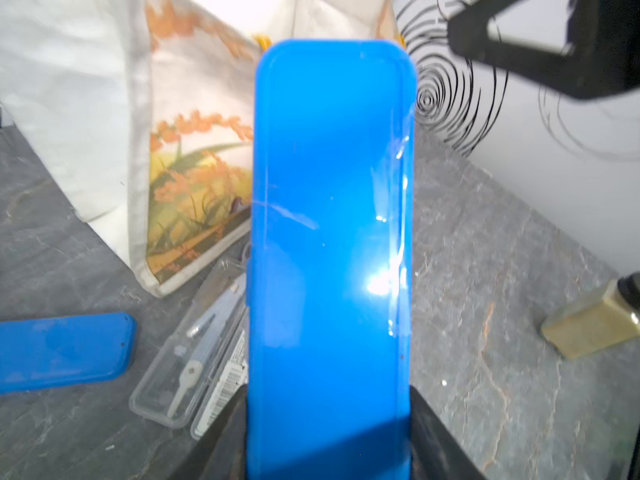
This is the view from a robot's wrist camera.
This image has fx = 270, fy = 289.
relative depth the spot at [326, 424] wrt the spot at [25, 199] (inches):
-9.0
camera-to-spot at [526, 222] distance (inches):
17.0
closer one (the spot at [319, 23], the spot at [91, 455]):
spot at [91, 455]
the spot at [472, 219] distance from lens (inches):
16.3
